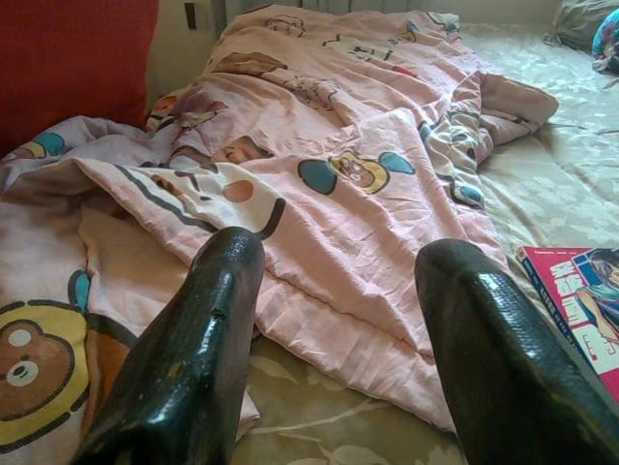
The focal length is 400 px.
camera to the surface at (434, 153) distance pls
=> 53.7 cm
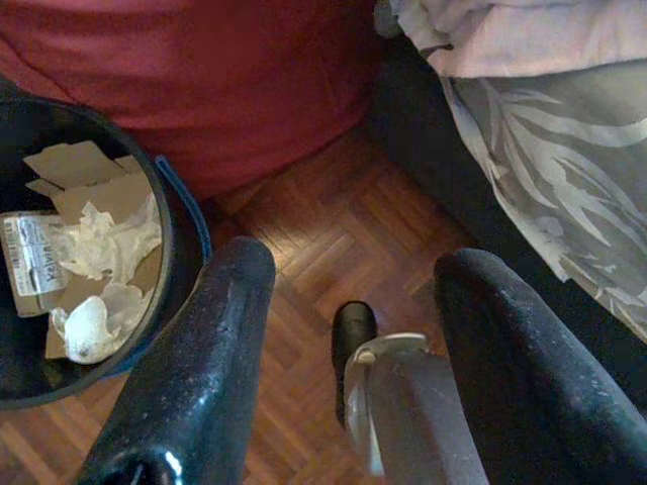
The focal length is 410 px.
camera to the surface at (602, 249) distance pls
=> 38.9 cm
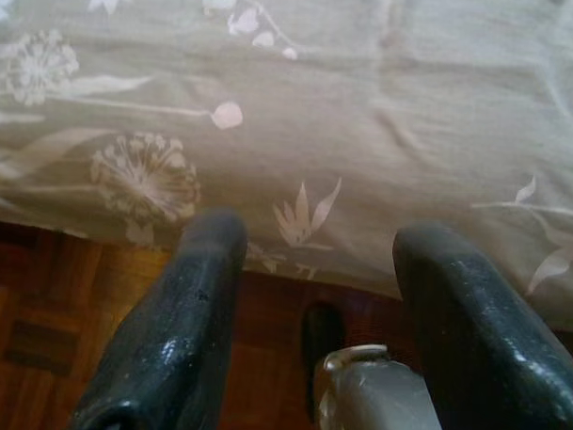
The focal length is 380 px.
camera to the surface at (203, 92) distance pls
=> 27.8 cm
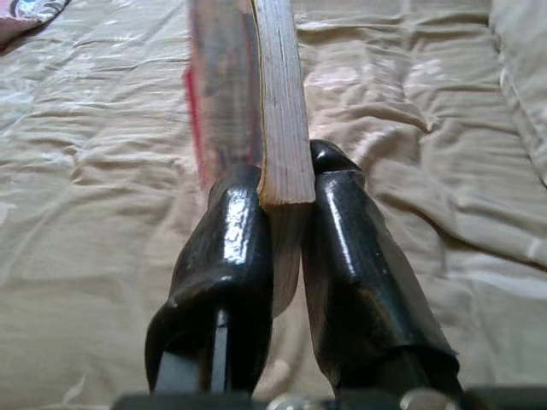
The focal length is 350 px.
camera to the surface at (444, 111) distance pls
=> 42.8 cm
